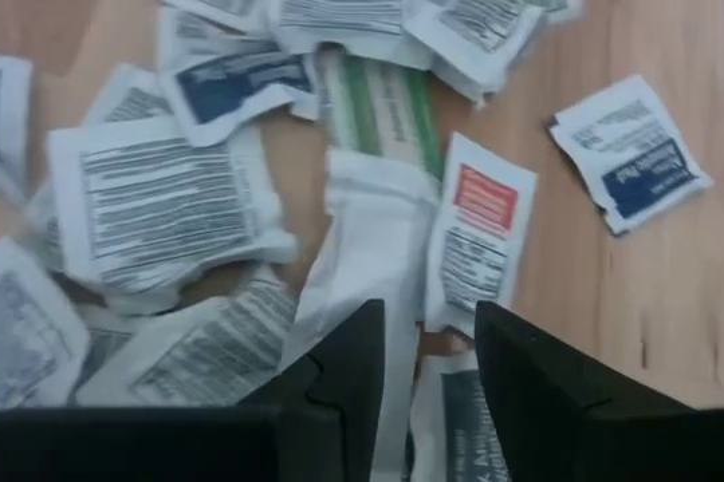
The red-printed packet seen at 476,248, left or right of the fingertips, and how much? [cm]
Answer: That's 1.4 centimeters to the right.
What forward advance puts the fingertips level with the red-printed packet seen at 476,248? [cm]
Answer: 1.9 centimeters in the pointing direction.
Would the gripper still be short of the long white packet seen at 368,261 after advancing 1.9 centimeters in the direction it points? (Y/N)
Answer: N
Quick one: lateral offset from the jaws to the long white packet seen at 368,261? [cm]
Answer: 1.6 centimeters to the left.
